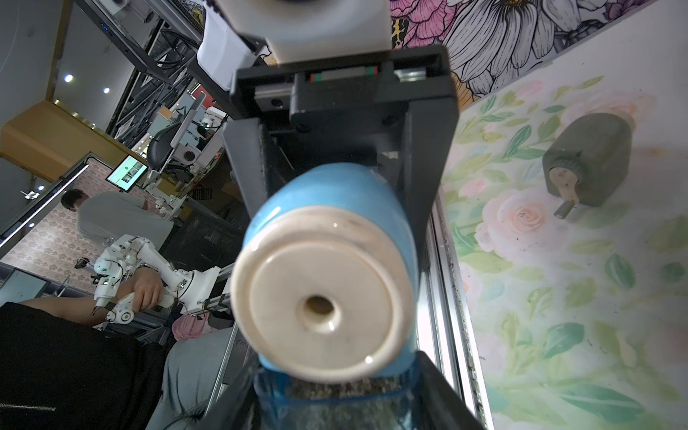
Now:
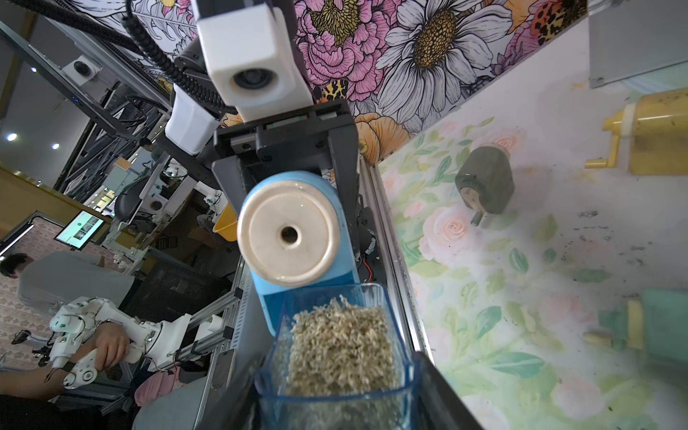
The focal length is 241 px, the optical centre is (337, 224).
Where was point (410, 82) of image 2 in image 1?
[488, 25]
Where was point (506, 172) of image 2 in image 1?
[625, 152]
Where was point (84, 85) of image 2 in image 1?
[117, 14]
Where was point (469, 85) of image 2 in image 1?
[567, 32]
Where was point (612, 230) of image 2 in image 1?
out of view
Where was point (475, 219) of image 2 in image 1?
[562, 210]
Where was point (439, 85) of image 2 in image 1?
[525, 32]
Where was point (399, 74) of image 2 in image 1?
[475, 14]
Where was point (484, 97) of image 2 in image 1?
[591, 49]
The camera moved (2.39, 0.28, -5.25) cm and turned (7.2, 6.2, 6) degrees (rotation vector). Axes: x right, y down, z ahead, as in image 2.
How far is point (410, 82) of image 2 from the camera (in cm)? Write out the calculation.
Match in image 1: (488, 25)
Lens distortion: small, but non-square pixels can throw off triangulation
Depth ~ 57.2 cm
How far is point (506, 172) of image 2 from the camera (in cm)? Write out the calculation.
Match in image 1: (625, 152)
Lens distortion: small
With the camera's turn undone = (625, 152) rotated by (-7.2, -6.2, -6) degrees = (555, 166)
Parallax in x = 555 - 506 = 49 px
Pixels from centre = 555 - 337 = 218 px
Depth = (focal length * move right - pixels from centre * move ahead) / parallax = (241 * 2.39 - 218 * (-5.25)) / 49 = (575.99 - (-1144.5)) / 49 = 1720.49 / 49 = 35.1 cm
